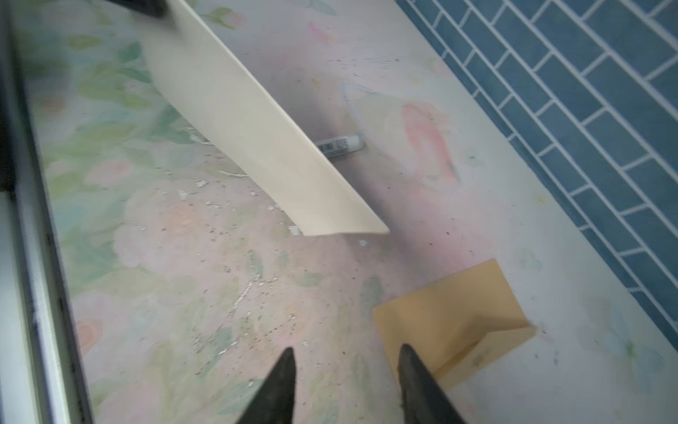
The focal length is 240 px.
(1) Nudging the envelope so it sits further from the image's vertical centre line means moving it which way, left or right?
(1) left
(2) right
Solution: (2) right
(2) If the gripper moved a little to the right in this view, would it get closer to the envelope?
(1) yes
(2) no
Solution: (1) yes
